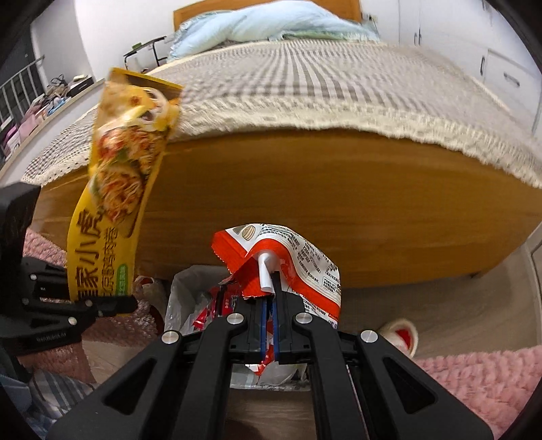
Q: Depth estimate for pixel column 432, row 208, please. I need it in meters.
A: It's about 0.157 meters away.
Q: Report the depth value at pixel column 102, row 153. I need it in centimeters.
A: 9.9 centimeters, roughly.
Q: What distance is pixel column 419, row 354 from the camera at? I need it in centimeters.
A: About 33.8 centimeters.
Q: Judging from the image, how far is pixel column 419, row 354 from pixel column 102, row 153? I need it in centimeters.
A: It's about 65.5 centimeters.
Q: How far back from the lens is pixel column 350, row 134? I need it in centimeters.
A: Roughly 12.6 centimeters.
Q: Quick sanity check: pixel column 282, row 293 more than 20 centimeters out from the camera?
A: No.
